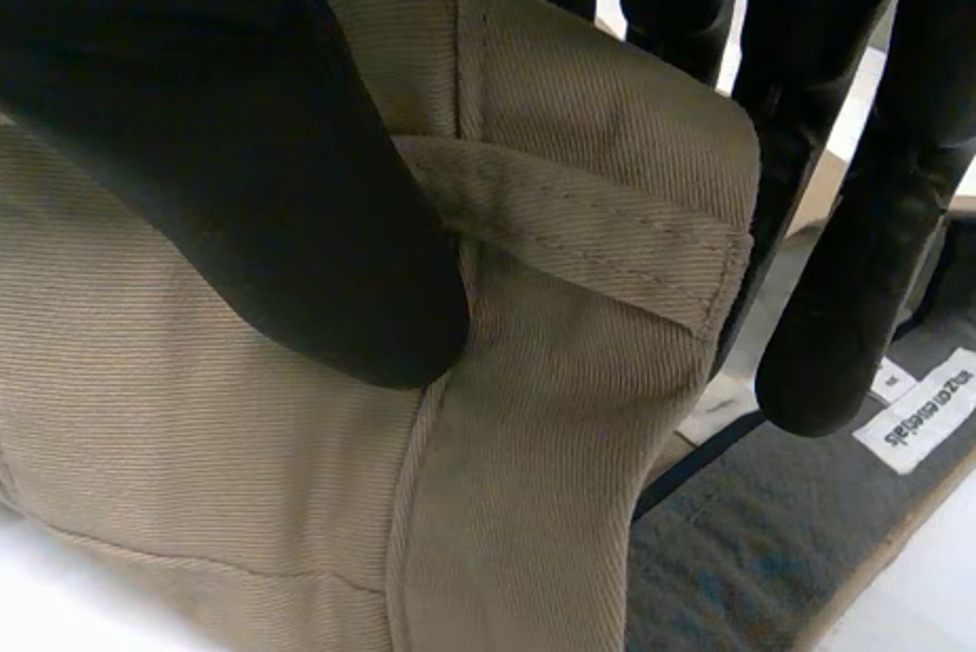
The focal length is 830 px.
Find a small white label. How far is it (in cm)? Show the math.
Pixel: (934, 408)
Edges: (918, 385), (957, 426)
Size in pixels = √((957 − 918)² + (426 − 385)²) = 57 px
True size ≈ 1.6 cm
Depth = focal length × true size / size in pixels = 830 × 1.6 / 57 = 23.3 cm
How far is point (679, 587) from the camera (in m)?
0.175
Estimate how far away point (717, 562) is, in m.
0.181
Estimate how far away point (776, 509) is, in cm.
19.6
